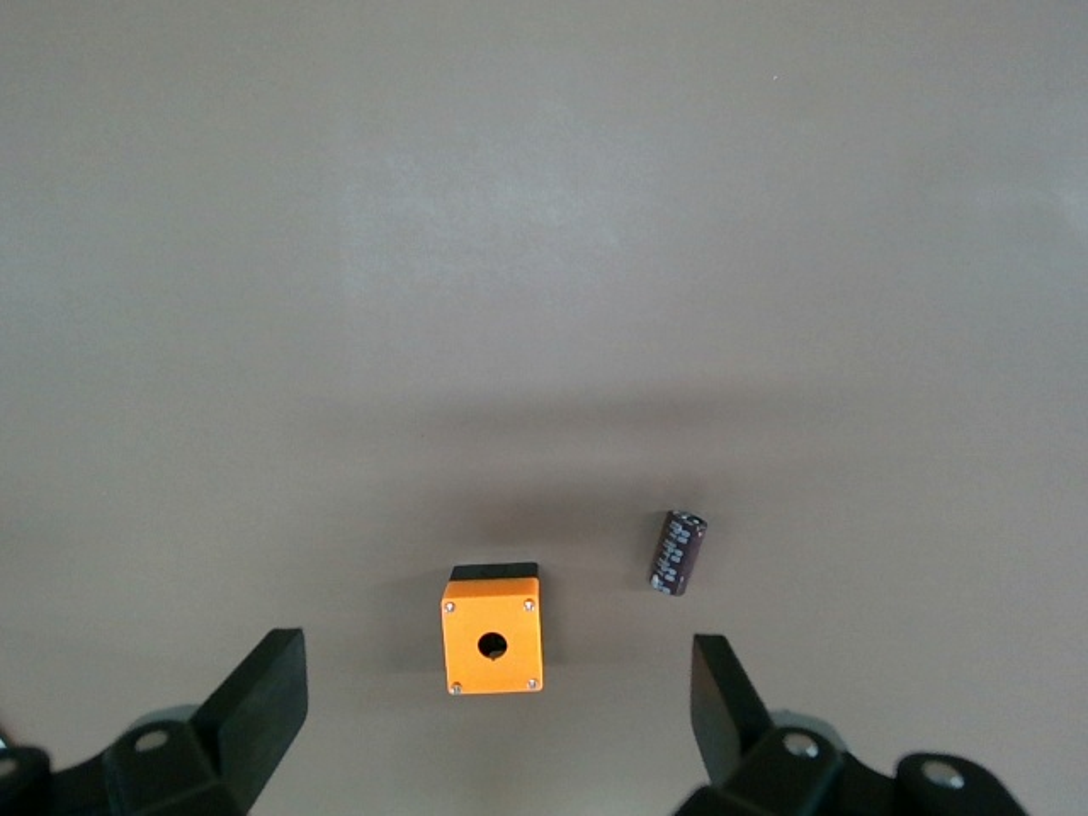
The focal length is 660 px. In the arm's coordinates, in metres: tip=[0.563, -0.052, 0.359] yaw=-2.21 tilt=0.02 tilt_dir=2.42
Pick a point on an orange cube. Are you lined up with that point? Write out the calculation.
Orange cube: pixel (493, 636)
Spot straight below the gripper: (531, 422)
Gap right in the picture ≈ -0.032 m
Gap up in the picture ≈ -0.165 m
Picture right, in the arm's axes = (cos(yaw), sin(yaw)) = (cos(-2.21), sin(-2.21)) = (-0.597, -0.803)
Picture up, in the arm's axes = (-sin(yaw), cos(yaw)) = (0.803, -0.597)
Move = gap right * picture right + gap up * picture up = -0.032 * (-0.597, -0.803) + (-0.165) * (0.803, -0.597) = (-0.113, 0.124) m
Target = tip + move = (0.563, -0.052) + (-0.113, 0.124) = (0.450, 0.072) m
Length of the move = sqrt((-0.113)^2 + 0.124^2) = 0.168 m
Lined up (within 0.02 m)? 0.168 >= 0.02, so no
